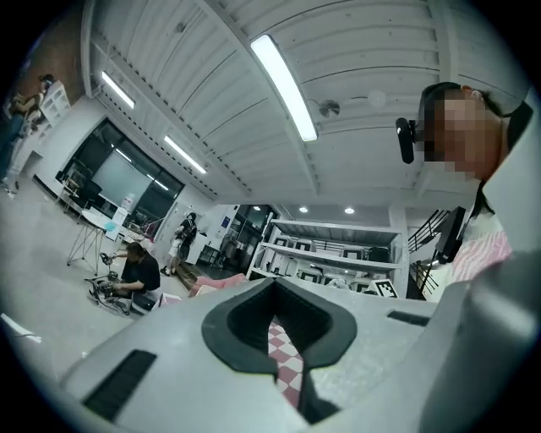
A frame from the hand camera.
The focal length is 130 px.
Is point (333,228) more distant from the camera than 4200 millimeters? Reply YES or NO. NO.
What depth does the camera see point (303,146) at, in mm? Approximately 1856 millimeters.
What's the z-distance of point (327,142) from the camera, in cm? Approximately 169.3 centimeters.
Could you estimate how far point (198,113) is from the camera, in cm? Approximately 178.8 centimeters.
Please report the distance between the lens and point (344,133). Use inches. Approximately 57.4 inches.
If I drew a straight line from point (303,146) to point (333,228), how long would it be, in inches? Approximately 53.1 inches.
